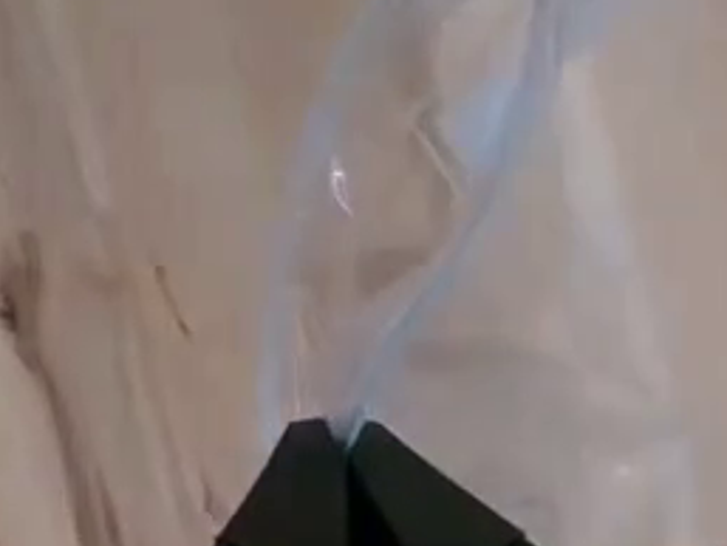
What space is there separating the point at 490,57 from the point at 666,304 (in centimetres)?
8.5

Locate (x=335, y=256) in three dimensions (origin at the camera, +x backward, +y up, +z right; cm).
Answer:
(-26.8, 0.5, -0.9)

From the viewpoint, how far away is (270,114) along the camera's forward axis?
10.47 inches

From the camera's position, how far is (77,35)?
26.2 cm

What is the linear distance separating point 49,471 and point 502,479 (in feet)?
0.44

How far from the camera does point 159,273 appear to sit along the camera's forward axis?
0.870 ft

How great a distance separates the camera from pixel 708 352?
0.27 m

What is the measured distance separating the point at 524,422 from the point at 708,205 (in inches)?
3.13

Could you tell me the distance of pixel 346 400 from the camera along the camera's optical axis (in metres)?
0.27

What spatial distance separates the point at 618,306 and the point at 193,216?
124 mm

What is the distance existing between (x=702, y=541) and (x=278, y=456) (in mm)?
219

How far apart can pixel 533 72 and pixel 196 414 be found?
137mm

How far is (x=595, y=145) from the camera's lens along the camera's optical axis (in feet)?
0.89

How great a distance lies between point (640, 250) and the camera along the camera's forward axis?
272mm

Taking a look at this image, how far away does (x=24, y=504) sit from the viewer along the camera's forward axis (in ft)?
0.87

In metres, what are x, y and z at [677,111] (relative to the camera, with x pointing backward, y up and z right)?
(-0.272, 0.044, 0.086)

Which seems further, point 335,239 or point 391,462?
point 335,239

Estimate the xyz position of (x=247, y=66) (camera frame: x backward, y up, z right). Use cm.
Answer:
(-26.5, 5.9, -3.4)

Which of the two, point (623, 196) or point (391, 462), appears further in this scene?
point (623, 196)

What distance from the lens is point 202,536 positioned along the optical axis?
10.54 inches
